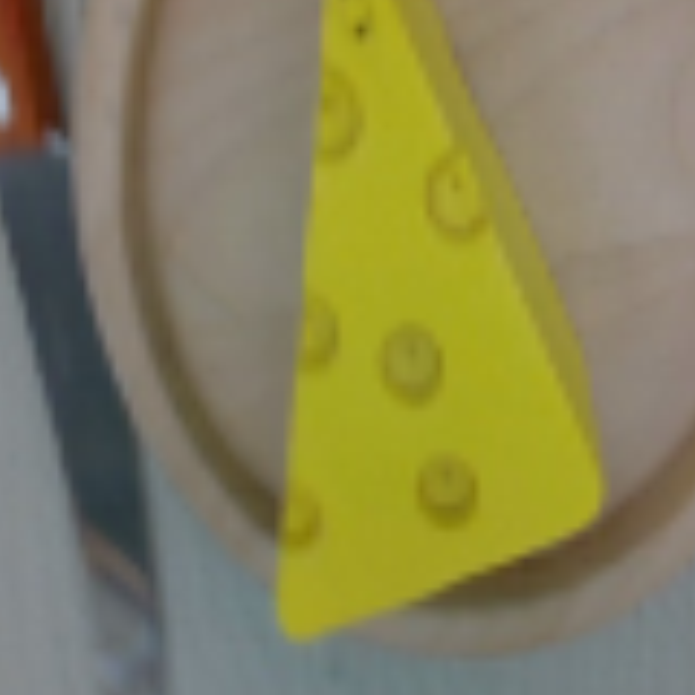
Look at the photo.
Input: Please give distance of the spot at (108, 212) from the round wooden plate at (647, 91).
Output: 0.092 meters
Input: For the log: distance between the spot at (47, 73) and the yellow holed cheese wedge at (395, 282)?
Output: 0.070 meters
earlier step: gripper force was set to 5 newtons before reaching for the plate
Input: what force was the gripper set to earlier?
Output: it was set to 5 newtons.
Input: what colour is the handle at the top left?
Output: it's an orange-brown colour.
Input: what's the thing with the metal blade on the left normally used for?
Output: cutting food
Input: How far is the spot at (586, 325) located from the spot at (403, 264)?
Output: 0.043 meters
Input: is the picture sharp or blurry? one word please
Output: blurry
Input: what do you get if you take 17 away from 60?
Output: 43
